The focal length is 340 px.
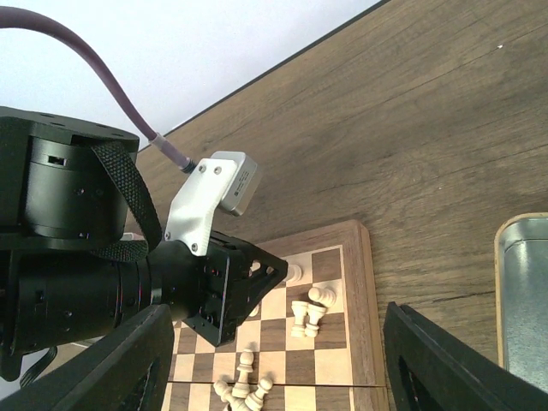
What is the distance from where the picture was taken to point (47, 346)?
0.556 feet

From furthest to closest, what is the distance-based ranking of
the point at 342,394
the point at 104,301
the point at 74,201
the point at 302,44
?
the point at 302,44, the point at 342,394, the point at 104,301, the point at 74,201

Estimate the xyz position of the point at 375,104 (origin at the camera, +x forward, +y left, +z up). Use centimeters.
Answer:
(39.8, -12.3, 12.1)

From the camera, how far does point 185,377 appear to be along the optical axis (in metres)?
0.369

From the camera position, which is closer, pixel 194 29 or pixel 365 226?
pixel 365 226

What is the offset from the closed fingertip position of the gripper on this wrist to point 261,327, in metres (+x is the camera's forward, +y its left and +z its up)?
(0.241, 0.012, -0.089)

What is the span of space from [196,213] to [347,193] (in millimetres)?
195

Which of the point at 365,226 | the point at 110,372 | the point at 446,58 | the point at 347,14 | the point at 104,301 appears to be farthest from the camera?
the point at 347,14

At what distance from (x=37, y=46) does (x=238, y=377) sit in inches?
23.87

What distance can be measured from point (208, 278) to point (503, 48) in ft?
1.172

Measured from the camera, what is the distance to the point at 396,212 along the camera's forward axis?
328 mm

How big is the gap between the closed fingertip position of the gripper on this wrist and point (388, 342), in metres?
0.034

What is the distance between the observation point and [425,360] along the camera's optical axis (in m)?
0.075

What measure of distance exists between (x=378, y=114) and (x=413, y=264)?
18.3 cm

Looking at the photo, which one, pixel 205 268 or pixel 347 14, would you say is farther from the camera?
pixel 347 14

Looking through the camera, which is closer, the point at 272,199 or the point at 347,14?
the point at 272,199

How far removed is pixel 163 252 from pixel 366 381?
0.605 feet

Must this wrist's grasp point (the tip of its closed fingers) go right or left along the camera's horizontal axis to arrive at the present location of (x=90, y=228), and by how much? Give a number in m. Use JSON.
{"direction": "left", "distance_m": 0.091}

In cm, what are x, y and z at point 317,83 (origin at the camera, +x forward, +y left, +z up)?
(47.6, -6.4, 17.4)

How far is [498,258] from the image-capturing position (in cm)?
21.8

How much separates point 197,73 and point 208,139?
0.127 meters

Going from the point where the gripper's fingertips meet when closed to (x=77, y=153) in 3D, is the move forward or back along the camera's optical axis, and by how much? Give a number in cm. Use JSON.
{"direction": "forward", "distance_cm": 5.6}

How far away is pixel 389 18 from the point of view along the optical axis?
44.2 cm

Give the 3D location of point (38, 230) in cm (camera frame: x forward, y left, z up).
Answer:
(15.5, 11.0, -1.2)

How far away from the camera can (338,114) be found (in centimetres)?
42.7

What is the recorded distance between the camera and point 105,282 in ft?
0.600

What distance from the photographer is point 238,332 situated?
1.154 feet
